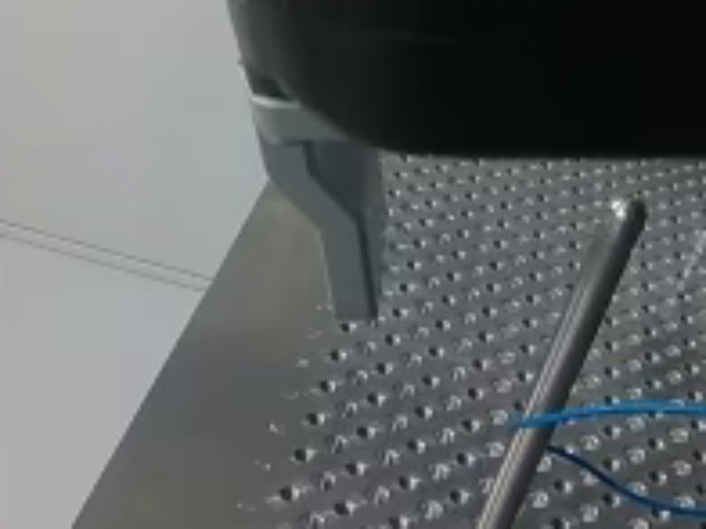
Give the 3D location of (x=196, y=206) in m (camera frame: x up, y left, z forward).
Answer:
(0.076, 0.202, 1.463)

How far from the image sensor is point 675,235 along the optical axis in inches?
23.76

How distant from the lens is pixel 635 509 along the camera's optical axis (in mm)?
423

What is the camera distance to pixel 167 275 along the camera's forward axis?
1.53m

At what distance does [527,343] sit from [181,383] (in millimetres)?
158

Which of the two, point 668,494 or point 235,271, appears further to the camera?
point 235,271

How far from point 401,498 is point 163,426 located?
0.296ft

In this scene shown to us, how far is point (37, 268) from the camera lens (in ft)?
4.97

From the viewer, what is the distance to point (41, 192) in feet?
4.92

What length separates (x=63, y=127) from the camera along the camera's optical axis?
1.44 meters

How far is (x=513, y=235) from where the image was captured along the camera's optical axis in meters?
0.57

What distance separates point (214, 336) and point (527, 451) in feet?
0.53

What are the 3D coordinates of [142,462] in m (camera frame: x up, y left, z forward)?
(-0.069, 0.072, 0.396)

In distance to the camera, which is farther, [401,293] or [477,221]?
[477,221]

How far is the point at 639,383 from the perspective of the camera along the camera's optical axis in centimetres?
48.7

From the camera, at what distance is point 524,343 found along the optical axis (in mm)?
494

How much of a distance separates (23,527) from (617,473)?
0.90m

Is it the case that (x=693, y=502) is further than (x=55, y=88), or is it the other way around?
(x=55, y=88)

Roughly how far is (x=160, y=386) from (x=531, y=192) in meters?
0.27

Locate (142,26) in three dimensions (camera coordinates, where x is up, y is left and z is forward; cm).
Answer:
(28.2, 24.7, 133.4)

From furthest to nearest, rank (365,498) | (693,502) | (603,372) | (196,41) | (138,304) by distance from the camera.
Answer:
(138,304) → (196,41) → (603,372) → (693,502) → (365,498)

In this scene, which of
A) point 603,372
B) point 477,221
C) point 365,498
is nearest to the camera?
point 365,498

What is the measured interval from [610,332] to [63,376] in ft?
3.21
